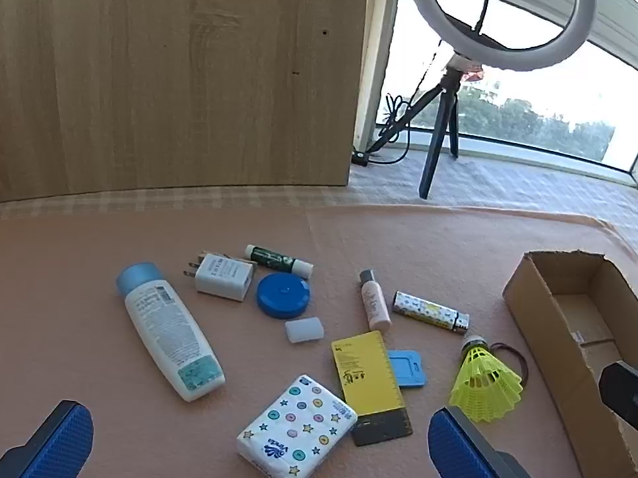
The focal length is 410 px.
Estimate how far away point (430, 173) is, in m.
0.530
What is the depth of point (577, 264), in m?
0.383
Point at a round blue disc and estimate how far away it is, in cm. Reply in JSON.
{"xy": [283, 295], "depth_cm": 37.5}
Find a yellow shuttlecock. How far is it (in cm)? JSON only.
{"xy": [488, 388], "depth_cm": 28.6}
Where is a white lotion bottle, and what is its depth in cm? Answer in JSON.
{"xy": [161, 319], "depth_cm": 32.8}
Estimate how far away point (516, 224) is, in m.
0.514
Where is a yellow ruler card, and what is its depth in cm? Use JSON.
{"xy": [363, 366], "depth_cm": 32.8}
